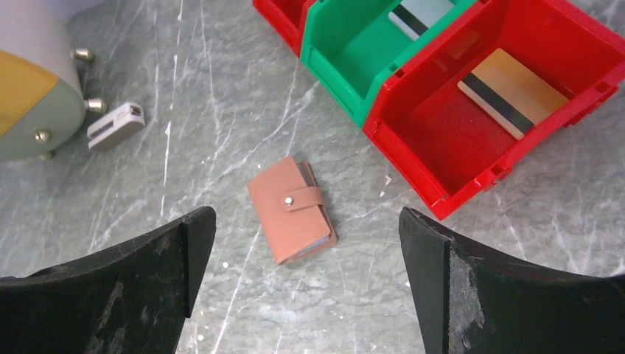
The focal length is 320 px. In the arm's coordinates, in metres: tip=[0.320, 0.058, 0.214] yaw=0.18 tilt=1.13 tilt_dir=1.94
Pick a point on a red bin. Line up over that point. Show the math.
Red bin: pixel (444, 141)
Spot straight below the gripper: (386, 234)
Offset right in the picture ≈ 0.065 m
Offset up in the picture ≈ 0.093 m
Picture right, in the arm's axes = (cos(yaw), sin(yaw)) = (cos(0.18), sin(0.18)) = (0.984, 0.179)
Picture up, in the arm's axes = (-sin(yaw), cos(yaw)) = (-0.179, 0.984)
Move = offset right · picture right + offset up · picture up = 0.065 · (0.984, 0.179) + 0.093 · (-0.179, 0.984) = (0.047, 0.103) m
New position = tip + move = (0.320, 0.058) + (0.047, 0.103) = (0.367, 0.161) m
Length of the move = √(0.047² + 0.103²) = 0.113 m
Lined up to begin with (within 0.02 m)? 0.113 ≥ 0.02, so no
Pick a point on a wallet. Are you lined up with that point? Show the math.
Wallet: pixel (285, 192)
Spot straight below the gripper: (386, 234)
Offset right in the picture ≈ -0.108 m
Offset up in the picture ≈ 0.049 m
Picture right, in the arm's axes = (cos(yaw), sin(yaw)) = (cos(0.18), sin(0.18)) = (0.984, 0.179)
Picture up, in the arm's axes = (-sin(yaw), cos(yaw)) = (-0.179, 0.984)
Move = offset right · picture right + offset up · picture up = -0.108 · (0.984, 0.179) + 0.049 · (-0.179, 0.984) = (-0.115, 0.029) m
New position = tip + move = (0.320, 0.058) + (-0.115, 0.029) = (0.205, 0.087) m
Length of the move = √((-0.115)² + 0.029²) = 0.119 m
Lined up (within 0.02 m)? 0.119 ≥ 0.02, so no
